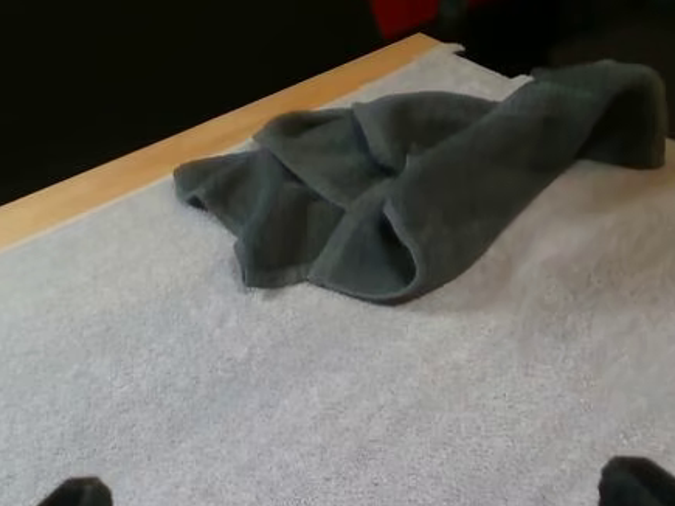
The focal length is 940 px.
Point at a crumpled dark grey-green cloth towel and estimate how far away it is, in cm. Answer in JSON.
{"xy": [421, 180], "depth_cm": 61.4}
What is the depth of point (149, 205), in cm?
69.7
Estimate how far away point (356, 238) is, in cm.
62.9
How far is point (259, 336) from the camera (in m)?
0.587
